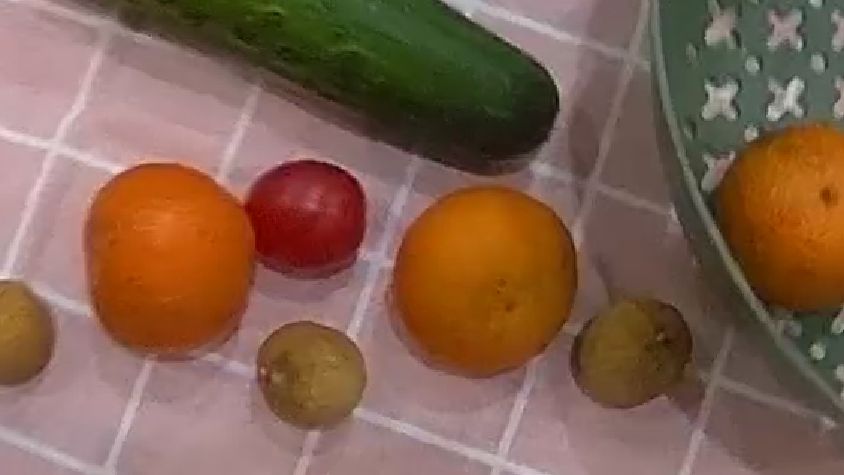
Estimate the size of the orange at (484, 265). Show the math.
Physical size ≈ 4.4 cm
Edge pixels: (484, 185), (484, 375)
Apparent size = 375 − 185 = 190 px
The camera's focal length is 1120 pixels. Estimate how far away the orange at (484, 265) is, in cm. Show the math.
Distance = focal length × physical size ÷ apparent size = 1120 × 4.4 ÷ 190 = 25.9 cm
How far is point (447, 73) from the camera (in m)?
0.262
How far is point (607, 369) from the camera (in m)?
0.260
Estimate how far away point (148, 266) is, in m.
0.253
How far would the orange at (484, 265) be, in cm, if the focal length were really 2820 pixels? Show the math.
Distance = focal length × physical size ÷ apparent size = 2820 × 4.4 ÷ 190 = 65.3 cm
